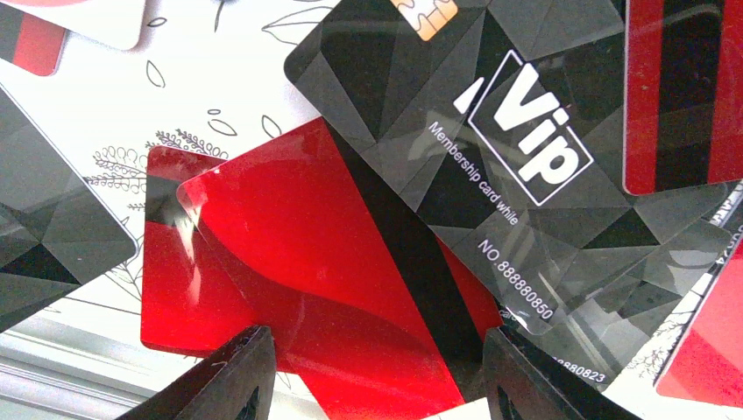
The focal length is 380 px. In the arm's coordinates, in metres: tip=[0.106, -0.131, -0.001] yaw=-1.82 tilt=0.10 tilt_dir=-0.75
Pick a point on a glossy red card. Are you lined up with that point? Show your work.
Glossy red card: at (378, 311)
Spot straight below the gripper: (380, 345)
Gap right in the picture ≈ -0.001 m
Gap up in the picture ≈ 0.010 m
Picture right, in the arm's axes = (cos(yaw), sin(yaw)) = (cos(-1.82), sin(-1.82)) = (-0.247, -0.969)
Picture up, in the arm's axes = (-sin(yaw), cos(yaw)) = (0.969, -0.247)
Move = gap right * picture right + gap up * picture up = -0.001 * (-0.247, -0.969) + 0.010 * (0.969, -0.247) = (0.010, -0.002) m
New position = tip + move = (0.106, -0.131) + (0.010, -0.002) = (0.116, -0.133) m
Distance to move = sqrt(0.010^2 + (-0.002)^2) = 0.010 m
Lined up (within 0.02 m)? 0.010 < 0.02, so yes
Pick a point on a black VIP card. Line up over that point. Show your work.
Black VIP card: at (476, 111)
Spot straight below the gripper: (380, 345)
Gap right in the picture ≈ 0.020 m
Gap up in the picture ≈ 0.057 m
Picture right, in the arm's axes = (cos(yaw), sin(yaw)) = (cos(-1.82), sin(-1.82)) = (-0.247, -0.969)
Picture up, in the arm's axes = (-sin(yaw), cos(yaw)) = (0.969, -0.247)
Move = gap right * picture right + gap up * picture up = 0.020 * (-0.247, -0.969) + 0.057 * (0.969, -0.247) = (0.050, -0.033) m
New position = tip + move = (0.106, -0.131) + (0.050, -0.033) = (0.156, -0.164) m
Distance to move = sqrt(0.050^2 + (-0.033)^2) = 0.060 m
Lined up to begin with (within 0.02 m)? 0.060 >= 0.02, so no
